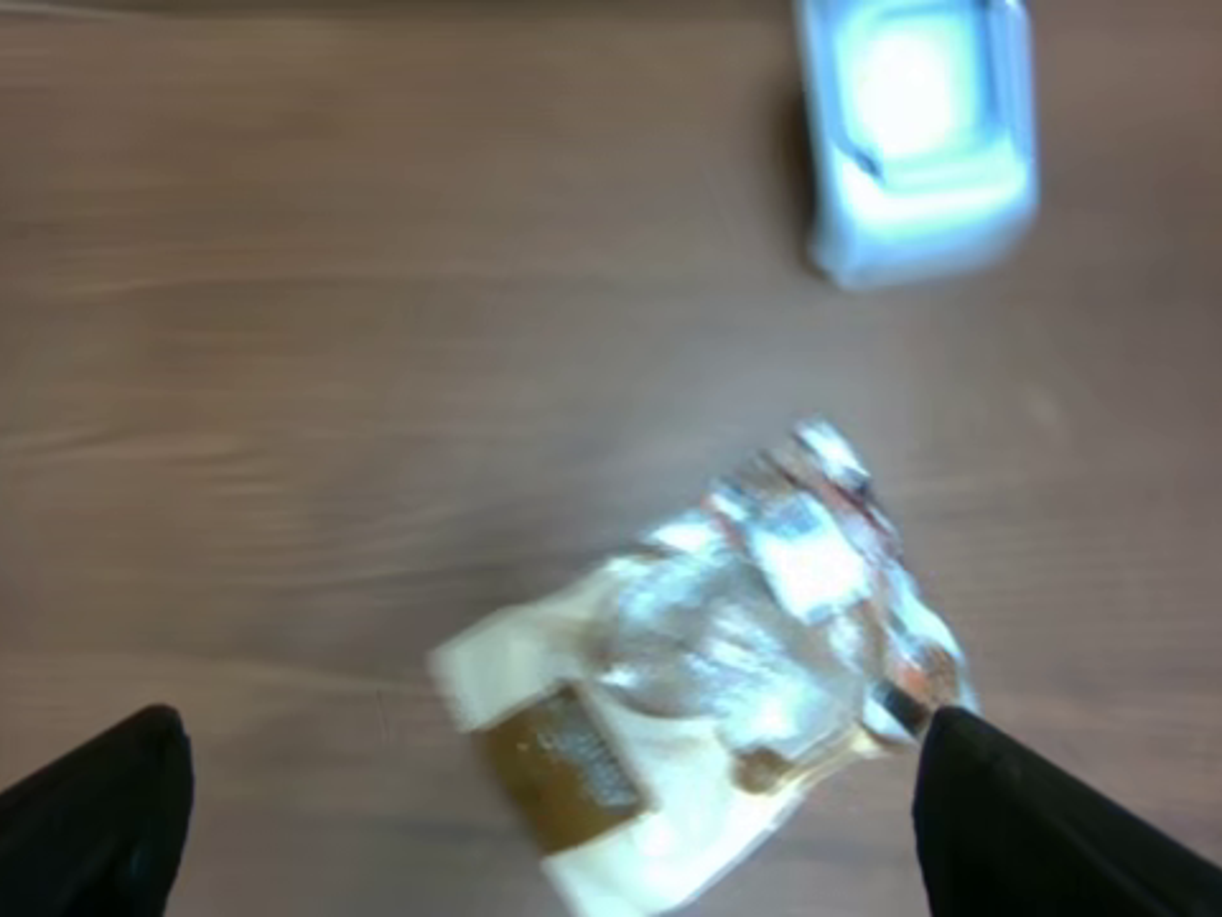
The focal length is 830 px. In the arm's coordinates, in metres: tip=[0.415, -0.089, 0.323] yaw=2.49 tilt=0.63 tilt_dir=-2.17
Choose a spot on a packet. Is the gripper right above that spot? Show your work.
Packet: at (737, 663)
Where the gripper would land: (563, 642)
Gap right in the picture ≈ 0.081 m
Gap up in the picture ≈ -0.009 m
Picture right, in the arm's axes = (cos(yaw), sin(yaw)) = (cos(2.49), sin(2.49)) = (-0.795, 0.606)
Picture up, in the arm's axes = (-sin(yaw), cos(yaw)) = (-0.606, -0.795)
Move = gap right × picture right + gap up × picture up = 0.081 × (-0.795, 0.606) + (-0.009) × (-0.606, -0.795) = (-0.059, 0.056) m
Goal = tip + move = (0.415, -0.089) + (-0.059, 0.056) = (0.356, -0.033) m
Length of the move = √((-0.059)² + 0.056²) = 0.081 m
Lined up (within 0.02 m)? 0.081 ≥ 0.02, so no
